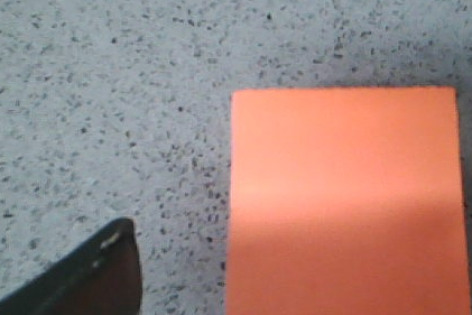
the orange cube at pixel 346,212 lateral displacement	Right 6 millimetres
fingertips to the orange cube at pixel 346,212 along approach axis	22 millimetres
